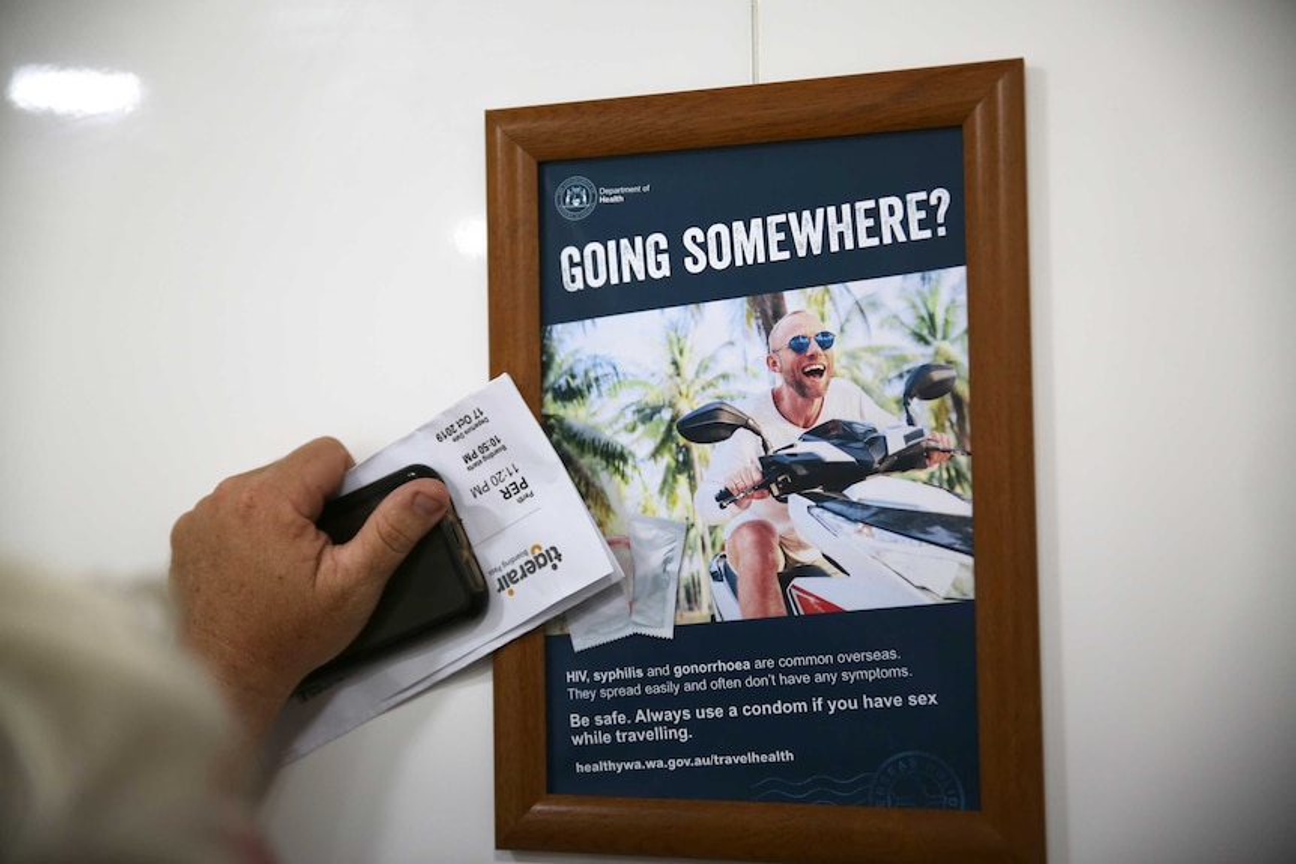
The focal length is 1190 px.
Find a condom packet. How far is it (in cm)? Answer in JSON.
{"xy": [636, 588], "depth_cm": 48.9}
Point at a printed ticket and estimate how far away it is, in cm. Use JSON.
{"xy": [505, 549], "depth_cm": 49.5}
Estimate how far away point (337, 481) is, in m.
0.502
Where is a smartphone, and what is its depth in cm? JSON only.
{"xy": [412, 585], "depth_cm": 49.1}
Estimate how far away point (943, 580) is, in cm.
46.6
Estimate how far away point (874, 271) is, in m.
0.477
